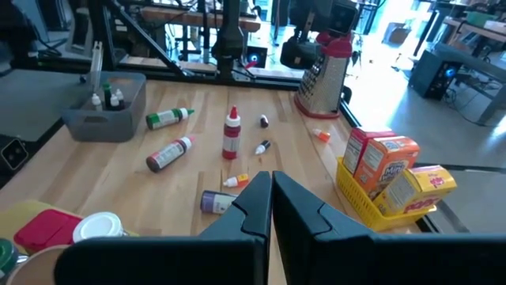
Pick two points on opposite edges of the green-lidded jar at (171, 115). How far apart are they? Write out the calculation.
Real size: about 11.9 cm
Endpoints: (147, 123), (193, 109)
Size in pixels = sqrt((193 - 147)^2 + (123 - 109)^2) = 48 px
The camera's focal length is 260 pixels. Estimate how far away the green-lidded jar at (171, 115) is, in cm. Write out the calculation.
Depth = focal length * real size / size in pixels = 260 * 11.9 / 48 = 64.5 cm
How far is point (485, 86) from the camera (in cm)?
284.0
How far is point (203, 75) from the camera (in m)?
0.852
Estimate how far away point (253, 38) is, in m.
2.499
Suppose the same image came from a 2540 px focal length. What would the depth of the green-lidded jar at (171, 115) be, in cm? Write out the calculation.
Depth = focal length * real size / size in pixels = 2540 * 11.9 / 48 = 629.7 cm
